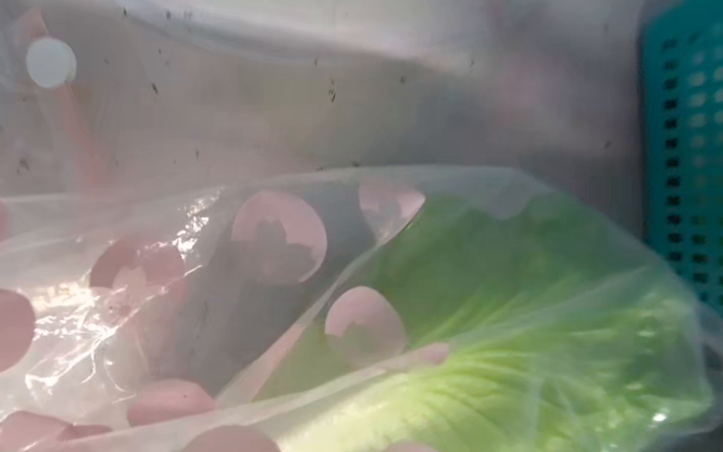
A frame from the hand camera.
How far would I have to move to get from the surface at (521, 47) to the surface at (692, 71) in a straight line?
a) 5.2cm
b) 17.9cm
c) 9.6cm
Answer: c) 9.6cm
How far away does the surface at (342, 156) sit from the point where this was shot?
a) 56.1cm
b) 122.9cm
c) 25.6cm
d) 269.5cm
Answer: c) 25.6cm
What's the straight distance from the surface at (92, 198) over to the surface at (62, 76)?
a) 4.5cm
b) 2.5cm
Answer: a) 4.5cm
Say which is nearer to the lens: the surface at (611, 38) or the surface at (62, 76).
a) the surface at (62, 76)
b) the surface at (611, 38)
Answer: a) the surface at (62, 76)
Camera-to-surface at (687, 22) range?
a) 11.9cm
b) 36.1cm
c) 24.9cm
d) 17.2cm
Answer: b) 36.1cm
